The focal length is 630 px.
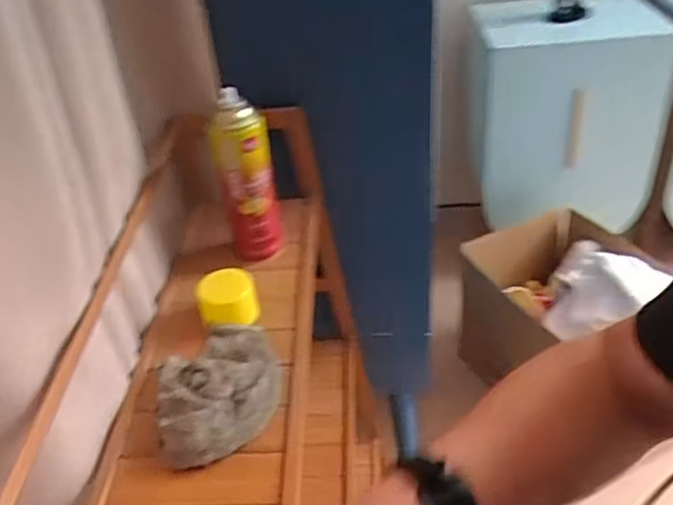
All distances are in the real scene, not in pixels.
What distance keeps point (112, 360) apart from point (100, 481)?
0.127 metres

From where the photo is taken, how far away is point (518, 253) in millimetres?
2022

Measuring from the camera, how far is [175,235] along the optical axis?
113.4cm

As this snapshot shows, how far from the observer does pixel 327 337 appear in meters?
1.262

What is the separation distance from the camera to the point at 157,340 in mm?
797

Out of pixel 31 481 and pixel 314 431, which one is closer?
pixel 31 481

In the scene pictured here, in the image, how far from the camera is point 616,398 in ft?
1.434

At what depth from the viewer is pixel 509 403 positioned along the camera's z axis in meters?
0.433

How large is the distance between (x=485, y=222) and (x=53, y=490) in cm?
229.7

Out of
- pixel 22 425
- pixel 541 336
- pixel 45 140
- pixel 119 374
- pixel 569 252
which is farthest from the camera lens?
pixel 569 252

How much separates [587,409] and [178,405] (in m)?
0.410

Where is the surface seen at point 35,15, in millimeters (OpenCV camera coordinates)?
(-230, -181, 484)

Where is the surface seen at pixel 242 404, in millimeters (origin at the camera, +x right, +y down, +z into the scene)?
(-100, 162, 675)

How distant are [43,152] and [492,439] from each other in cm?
39.6

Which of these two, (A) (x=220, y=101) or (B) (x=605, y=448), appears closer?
(B) (x=605, y=448)

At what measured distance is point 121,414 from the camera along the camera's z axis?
2.328 ft

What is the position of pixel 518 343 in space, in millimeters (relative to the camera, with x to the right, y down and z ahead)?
(457, 229, 1588)

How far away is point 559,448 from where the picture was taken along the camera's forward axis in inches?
16.82

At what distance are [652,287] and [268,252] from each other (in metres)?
1.317

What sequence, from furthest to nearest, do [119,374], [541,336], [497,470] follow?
[541,336] → [119,374] → [497,470]

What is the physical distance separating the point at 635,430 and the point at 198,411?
0.414 metres

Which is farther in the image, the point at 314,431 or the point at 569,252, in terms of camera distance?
the point at 569,252

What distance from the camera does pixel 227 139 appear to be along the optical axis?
0.787 m
